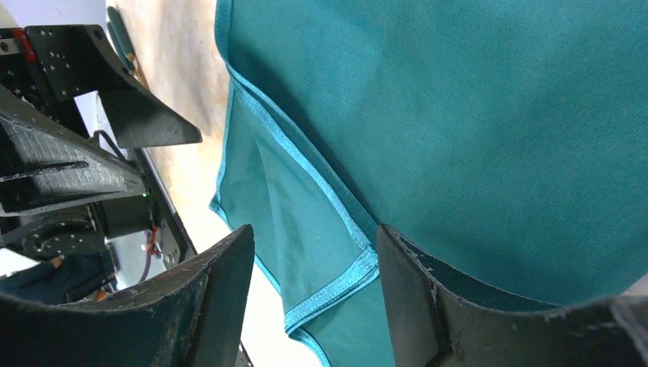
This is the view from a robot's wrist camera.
1. Advance the TCP 56 millimeters along its approach direction: would it remain short of the cloth at (435,118)?
No
2. distance left right from fingers to the cloth at (435,118)? (in millimeters) Answer in a sentence.
It comes to 49 millimeters to the right.
